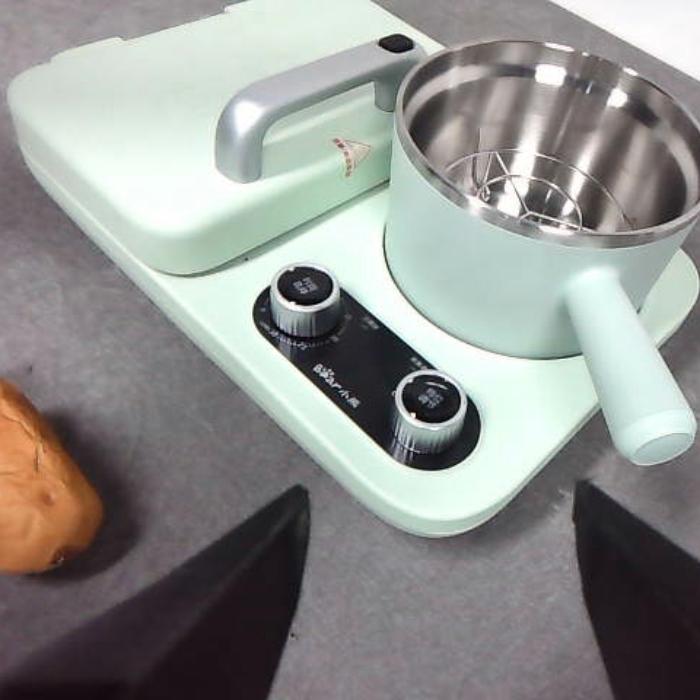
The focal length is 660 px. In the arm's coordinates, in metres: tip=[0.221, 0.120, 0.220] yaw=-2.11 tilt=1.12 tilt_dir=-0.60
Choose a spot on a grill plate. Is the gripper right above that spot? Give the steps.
Grill plate: pixel (181, 145)
Spot straight below the gripper: below the picture
Error right in the picture ≈ -0.128 m
Error up in the picture ≈ 0.253 m
Picture right, in the arm's axes = (cos(yaw), sin(yaw)) = (cos(-2.11), sin(-2.11)) = (-0.513, -0.858)
Picture up, in the arm's axes = (-sin(yaw), cos(yaw)) = (0.858, -0.513)
Move = error right × picture right + error up × picture up = -0.128 × (-0.513, -0.858) + 0.253 × (0.858, -0.513) = (0.283, -0.020) m
New position = tip + move = (0.221, 0.120) + (0.283, -0.020) = (0.504, 0.100) m
Length of the move = √(0.283² + (-0.020)²) = 0.284 m
Lined up (within 0.02 m)? 0.284 ≥ 0.02, so no
